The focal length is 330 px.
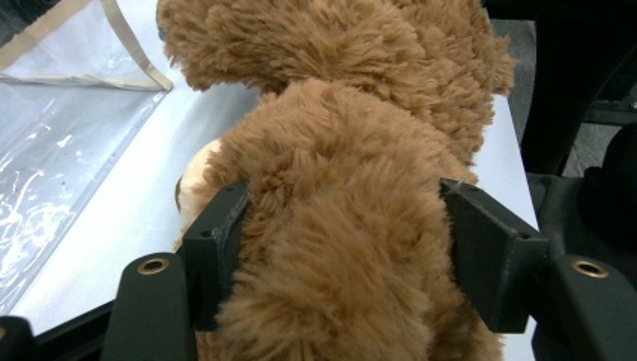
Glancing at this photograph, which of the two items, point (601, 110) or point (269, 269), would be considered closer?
point (269, 269)

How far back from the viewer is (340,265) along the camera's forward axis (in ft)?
0.252

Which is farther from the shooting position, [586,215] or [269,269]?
[586,215]

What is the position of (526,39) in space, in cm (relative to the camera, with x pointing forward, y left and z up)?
(139.7, -89.7, 60.9)

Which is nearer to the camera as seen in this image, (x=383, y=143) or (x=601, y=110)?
(x=383, y=143)

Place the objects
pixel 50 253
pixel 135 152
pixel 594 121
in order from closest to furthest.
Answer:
1. pixel 50 253
2. pixel 135 152
3. pixel 594 121

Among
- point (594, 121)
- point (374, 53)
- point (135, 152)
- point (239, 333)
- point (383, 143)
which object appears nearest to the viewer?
point (239, 333)

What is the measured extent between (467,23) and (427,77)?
0.148 feet

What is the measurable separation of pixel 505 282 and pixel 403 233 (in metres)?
0.025

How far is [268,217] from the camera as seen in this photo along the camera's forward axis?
9.0cm

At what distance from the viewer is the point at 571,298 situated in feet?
0.184

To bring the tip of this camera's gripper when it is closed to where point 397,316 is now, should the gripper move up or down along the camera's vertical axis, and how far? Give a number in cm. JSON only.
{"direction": "down", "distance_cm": 2.3}

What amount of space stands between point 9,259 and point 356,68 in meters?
0.252

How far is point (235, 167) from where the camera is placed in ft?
0.352

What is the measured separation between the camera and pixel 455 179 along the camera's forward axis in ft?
0.341

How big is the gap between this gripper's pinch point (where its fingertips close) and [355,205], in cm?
2.8

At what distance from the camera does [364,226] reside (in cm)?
8.3

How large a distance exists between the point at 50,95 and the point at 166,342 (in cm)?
37.3

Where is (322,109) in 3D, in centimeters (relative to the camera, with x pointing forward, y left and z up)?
(11.6, -0.1, 2.5)

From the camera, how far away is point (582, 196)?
0.308 metres

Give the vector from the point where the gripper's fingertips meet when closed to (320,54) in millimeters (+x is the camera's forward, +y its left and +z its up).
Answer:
(44, 9, 68)

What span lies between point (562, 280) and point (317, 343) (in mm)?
49

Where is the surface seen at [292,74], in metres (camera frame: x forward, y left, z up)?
(0.167, 0.014, 0.055)

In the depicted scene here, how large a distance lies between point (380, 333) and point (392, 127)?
64 mm

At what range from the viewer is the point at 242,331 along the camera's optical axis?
0.228ft

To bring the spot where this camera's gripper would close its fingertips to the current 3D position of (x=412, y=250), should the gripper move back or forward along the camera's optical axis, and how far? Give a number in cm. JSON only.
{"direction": "back", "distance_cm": 3.0}

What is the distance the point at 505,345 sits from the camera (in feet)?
0.545
